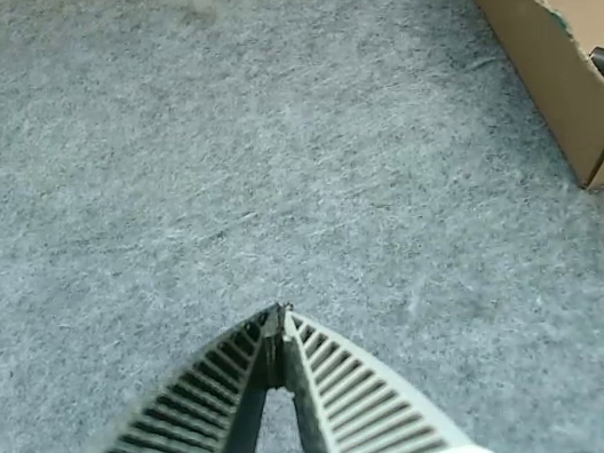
### In this image, which is closer: the cardboard box at x=564, y=69 or point x=444, y=96?
the cardboard box at x=564, y=69

### Depth-wise, how much farther is point x=281, y=49 than point x=21, y=357? Answer in cm.
4.3cm

### Say the depth of point x=160, y=46. Answer in cm.
29.5cm

### Given 16cm, is point x=184, y=394 nearer the camera than that?
yes

### Tell me how far it is between point x=444, y=96 and the cardboard box at x=564, y=69. Answer in cm.
5.8cm

### From the camera, how far is point x=297, y=145? Answer in cm.
24.1cm

